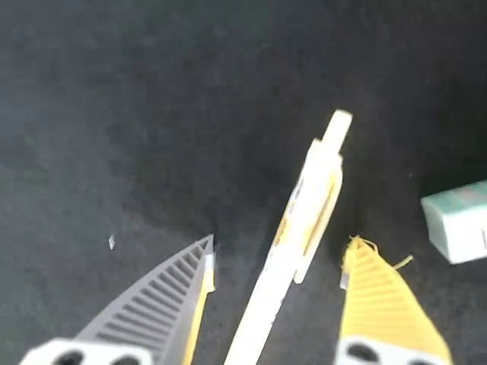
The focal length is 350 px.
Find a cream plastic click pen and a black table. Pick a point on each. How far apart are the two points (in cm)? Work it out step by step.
Cream plastic click pen: at (305, 220), depth: about 12.3 cm
Black table: at (114, 114), depth: about 12.2 cm
Gap across the image: about 7.7 cm
Depth gap = 12.3 - 12.2 = 0.1 cm
Distance = sqrt(gap across the image^2 + depth gap^2) = sqrt(7.7^2 + 0.1^2) = 7.7 cm
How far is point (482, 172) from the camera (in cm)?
11.2
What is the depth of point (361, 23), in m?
0.102
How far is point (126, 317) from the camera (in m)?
0.087
